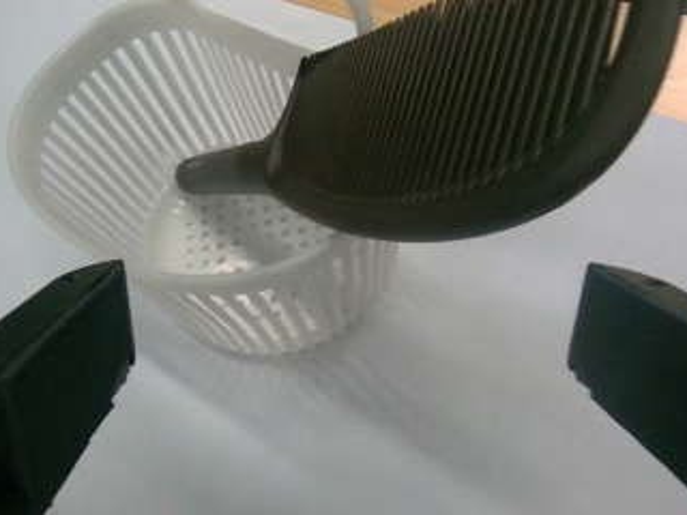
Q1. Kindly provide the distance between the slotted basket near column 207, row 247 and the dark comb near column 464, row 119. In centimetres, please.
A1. roughly 17.1 cm

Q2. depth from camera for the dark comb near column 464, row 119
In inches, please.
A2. Depth: 3.3 in.

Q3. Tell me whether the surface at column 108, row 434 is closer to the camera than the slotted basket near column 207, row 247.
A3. yes

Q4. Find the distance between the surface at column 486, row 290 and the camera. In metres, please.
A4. It's about 0.205 m away.

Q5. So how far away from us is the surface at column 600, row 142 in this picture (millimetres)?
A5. 65 mm.

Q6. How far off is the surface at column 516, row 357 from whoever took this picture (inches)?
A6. It's roughly 7.6 in from the lens.

